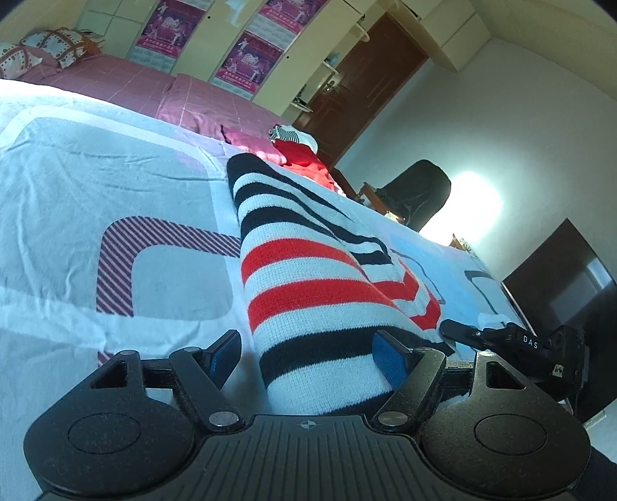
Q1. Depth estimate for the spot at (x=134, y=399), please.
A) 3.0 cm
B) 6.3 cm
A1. B)

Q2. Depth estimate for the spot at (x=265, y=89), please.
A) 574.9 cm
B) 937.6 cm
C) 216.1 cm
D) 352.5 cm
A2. C)

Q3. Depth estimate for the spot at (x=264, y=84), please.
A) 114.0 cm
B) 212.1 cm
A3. B)

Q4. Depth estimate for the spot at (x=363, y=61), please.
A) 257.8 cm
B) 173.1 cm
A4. A)

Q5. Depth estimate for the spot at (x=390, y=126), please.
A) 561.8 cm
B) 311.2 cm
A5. B)

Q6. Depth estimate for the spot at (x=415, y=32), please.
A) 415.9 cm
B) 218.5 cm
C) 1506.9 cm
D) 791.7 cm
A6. B)

